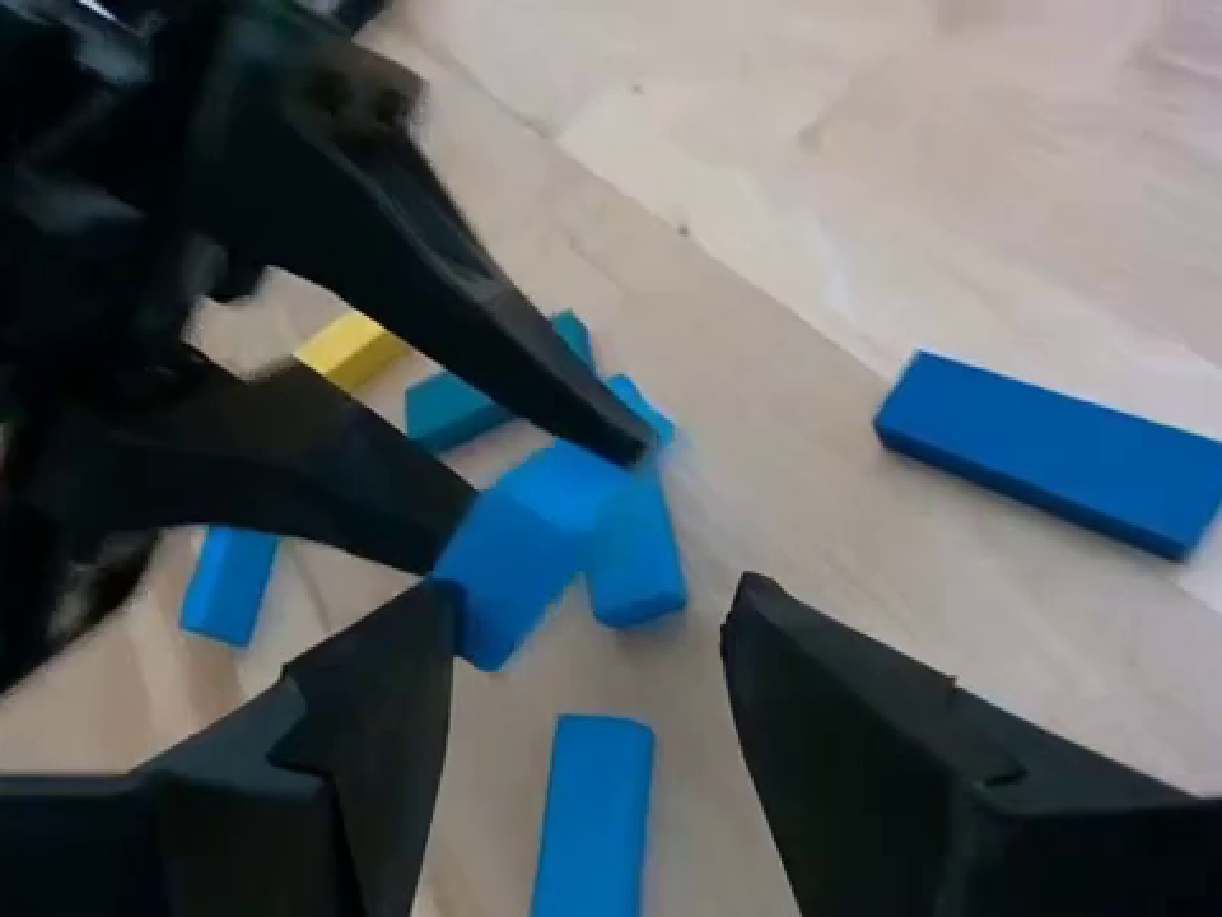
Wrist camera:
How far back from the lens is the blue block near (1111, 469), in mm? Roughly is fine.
181

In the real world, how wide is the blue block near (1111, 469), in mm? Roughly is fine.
26

